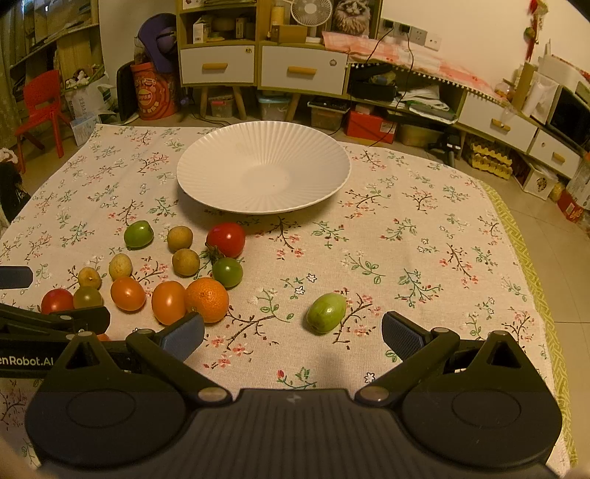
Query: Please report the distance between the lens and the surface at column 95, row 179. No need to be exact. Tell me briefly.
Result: Approximately 0.34 m.
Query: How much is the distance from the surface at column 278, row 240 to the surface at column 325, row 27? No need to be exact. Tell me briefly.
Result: About 1.27 m, straight-line.
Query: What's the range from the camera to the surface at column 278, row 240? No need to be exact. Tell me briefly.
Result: That's 0.28 m.
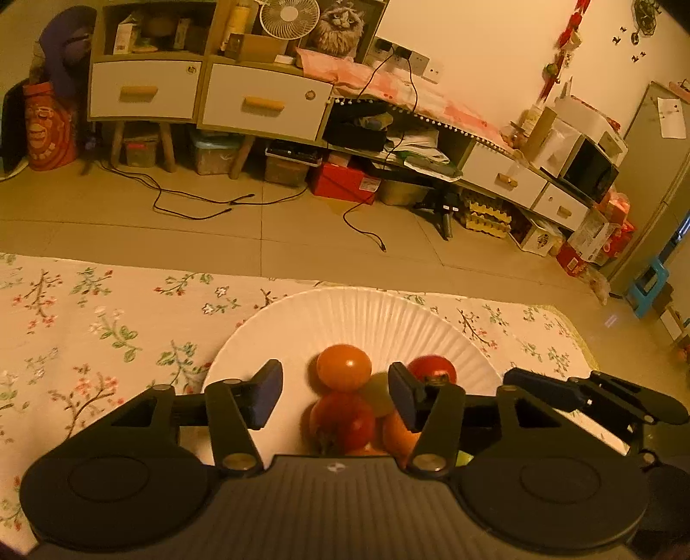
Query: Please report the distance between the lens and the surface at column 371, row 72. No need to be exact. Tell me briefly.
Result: Approximately 0.85 m.
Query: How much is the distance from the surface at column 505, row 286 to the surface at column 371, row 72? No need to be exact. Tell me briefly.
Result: About 0.92 m, straight-line.
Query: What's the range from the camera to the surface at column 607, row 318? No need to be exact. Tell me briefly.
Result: That's 1.36 m.
